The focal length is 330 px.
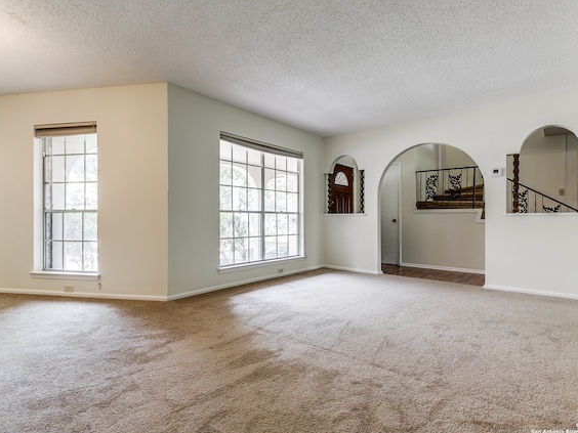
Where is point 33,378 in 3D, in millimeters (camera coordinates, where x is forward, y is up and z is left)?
(2090, -1009, 1594)

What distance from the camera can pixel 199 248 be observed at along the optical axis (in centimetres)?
433

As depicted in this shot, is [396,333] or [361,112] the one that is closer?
[396,333]

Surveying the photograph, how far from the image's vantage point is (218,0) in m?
2.43

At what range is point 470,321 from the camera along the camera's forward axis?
315 centimetres

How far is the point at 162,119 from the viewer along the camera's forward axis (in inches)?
157

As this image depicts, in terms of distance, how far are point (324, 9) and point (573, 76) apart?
3093mm

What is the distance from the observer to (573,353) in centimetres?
241

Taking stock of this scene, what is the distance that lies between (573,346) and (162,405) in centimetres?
295

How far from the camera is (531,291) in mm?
4286

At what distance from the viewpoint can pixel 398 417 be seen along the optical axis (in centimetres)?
165

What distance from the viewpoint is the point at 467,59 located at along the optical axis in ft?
10.9

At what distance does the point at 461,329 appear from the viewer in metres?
2.95

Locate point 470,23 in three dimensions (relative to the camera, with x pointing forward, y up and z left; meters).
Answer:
(2.70, 1.57, -1.48)

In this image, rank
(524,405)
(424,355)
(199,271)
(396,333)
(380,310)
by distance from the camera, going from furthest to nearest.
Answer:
(199,271) → (380,310) → (396,333) → (424,355) → (524,405)

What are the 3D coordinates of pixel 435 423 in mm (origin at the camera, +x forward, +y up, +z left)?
(1602, -997, -703)

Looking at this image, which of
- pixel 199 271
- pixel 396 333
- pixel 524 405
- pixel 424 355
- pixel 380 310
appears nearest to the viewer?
pixel 524 405

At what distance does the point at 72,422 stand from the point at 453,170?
29.3 feet

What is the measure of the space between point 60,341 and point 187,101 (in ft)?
9.54

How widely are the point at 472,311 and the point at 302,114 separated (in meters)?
3.46

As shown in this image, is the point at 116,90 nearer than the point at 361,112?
Yes

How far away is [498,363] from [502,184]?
9.96 feet
